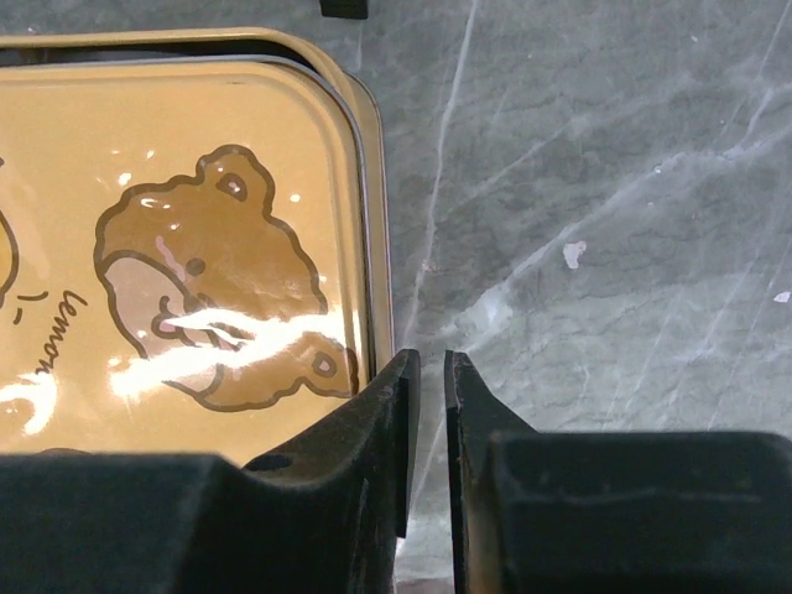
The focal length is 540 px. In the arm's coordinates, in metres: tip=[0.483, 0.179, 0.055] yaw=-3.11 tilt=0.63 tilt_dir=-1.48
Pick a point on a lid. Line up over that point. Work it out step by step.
Lid: at (145, 285)
Going straight down, the gripper lands at: (441, 319)
Gap right in the picture ≈ -0.061 m
Gap up in the picture ≈ 0.028 m
Picture right, in the arm's axes = (cos(yaw), sin(yaw)) = (cos(-3.11), sin(-3.11)) = (-1.000, -0.032)
Picture up, in the arm's axes = (-sin(yaw), cos(yaw)) = (0.032, -1.000)
Move = gap right * picture right + gap up * picture up = -0.061 * (-1.000, -0.032) + 0.028 * (0.032, -1.000) = (0.062, -0.026) m
New position = tip + move = (0.483, 0.179) + (0.062, -0.026) = (0.545, 0.153) m
Length of the move = sqrt(0.062^2 + (-0.026)^2) = 0.067 m
Already lined up (within 0.02 m)? 0.067 >= 0.02, so no
